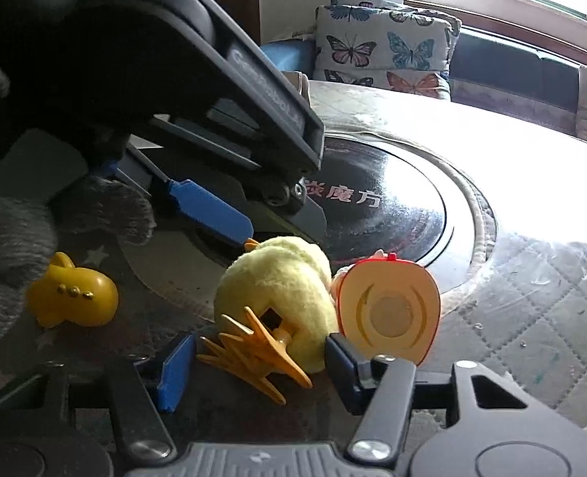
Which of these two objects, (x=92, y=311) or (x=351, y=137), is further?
(x=351, y=137)

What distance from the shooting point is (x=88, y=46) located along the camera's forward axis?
7.5 cm

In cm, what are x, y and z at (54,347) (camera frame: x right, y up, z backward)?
(-14.1, -6.5, -18.4)

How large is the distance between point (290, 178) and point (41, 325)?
0.183m

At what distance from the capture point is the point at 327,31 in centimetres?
149.3

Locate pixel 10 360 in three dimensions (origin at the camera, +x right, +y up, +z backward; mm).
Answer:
(-170, -74, -172)

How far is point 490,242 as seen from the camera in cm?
27.4

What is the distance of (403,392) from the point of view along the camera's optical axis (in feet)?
0.256

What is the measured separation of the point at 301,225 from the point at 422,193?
20.6 centimetres

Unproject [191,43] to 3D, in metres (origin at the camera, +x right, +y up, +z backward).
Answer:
(-0.023, 0.046, -0.077)

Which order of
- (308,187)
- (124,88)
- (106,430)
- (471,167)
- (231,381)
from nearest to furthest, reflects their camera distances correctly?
(124,88) → (106,430) → (231,381) → (308,187) → (471,167)

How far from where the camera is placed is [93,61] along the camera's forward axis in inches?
3.11

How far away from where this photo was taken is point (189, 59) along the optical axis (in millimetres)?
81

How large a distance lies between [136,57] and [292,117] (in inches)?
2.05

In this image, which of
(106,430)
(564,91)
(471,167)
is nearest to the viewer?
(106,430)

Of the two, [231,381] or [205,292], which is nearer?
[231,381]

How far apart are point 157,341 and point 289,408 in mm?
83

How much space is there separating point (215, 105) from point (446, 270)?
20.9 centimetres

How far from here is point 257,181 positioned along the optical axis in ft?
0.461

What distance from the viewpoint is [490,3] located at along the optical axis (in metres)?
1.816

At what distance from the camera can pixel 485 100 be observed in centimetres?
158.4

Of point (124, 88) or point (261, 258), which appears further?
point (261, 258)

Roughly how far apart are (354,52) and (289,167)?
158.0 centimetres
